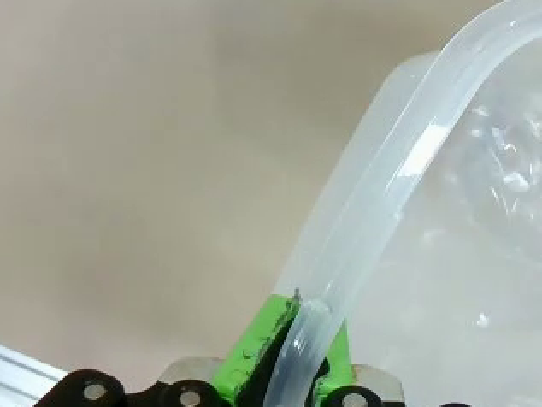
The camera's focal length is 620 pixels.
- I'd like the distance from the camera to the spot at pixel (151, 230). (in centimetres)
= 34.6
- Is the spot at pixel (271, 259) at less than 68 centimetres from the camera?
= yes
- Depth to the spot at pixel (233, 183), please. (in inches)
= 13.5
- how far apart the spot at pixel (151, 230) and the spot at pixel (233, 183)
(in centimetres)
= 5.4
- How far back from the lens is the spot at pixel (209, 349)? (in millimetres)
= 377
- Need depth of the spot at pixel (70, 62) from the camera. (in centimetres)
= 30.9
